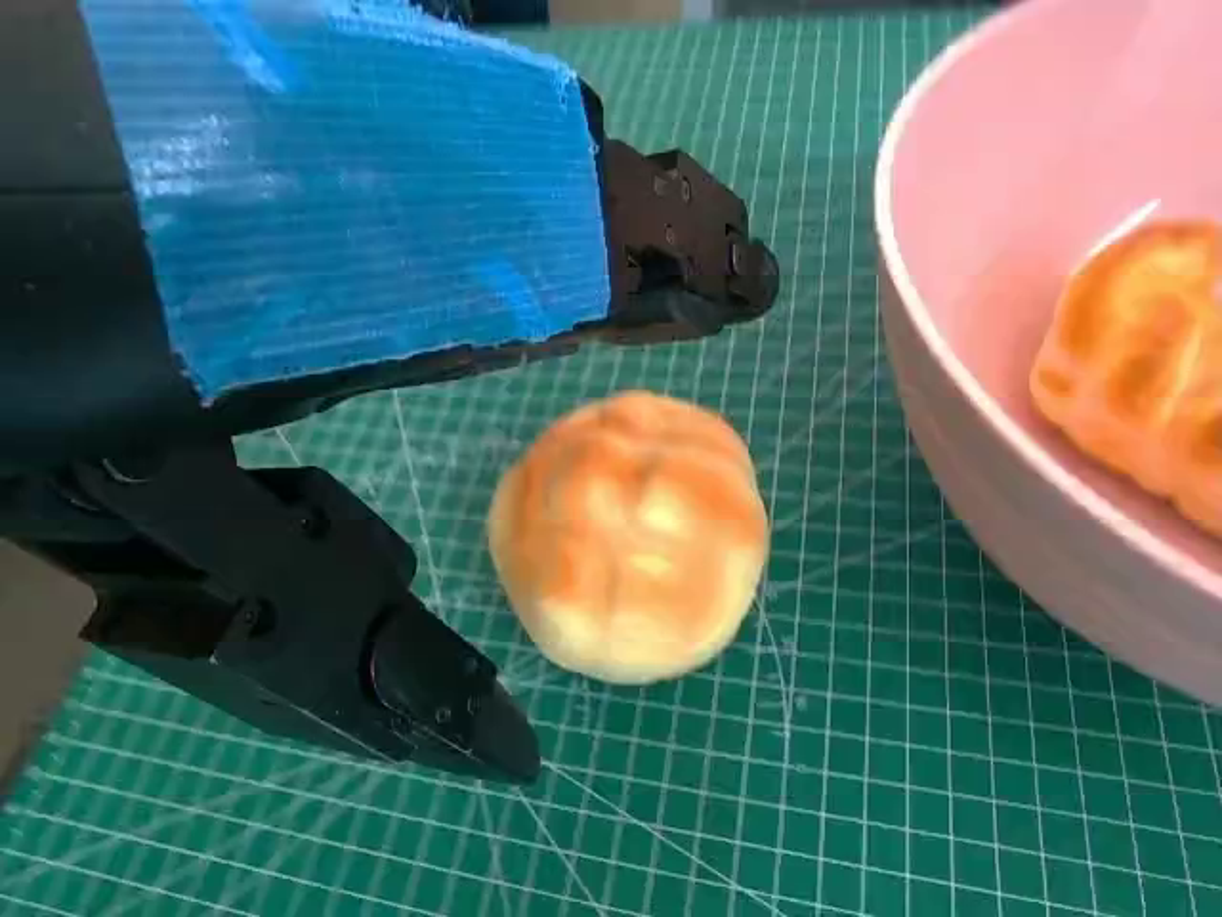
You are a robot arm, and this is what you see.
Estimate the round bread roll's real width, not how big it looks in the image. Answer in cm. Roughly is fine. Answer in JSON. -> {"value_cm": 7}
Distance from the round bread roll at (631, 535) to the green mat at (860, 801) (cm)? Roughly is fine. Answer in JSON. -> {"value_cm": 9}
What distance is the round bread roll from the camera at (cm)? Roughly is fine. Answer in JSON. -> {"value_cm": 17}
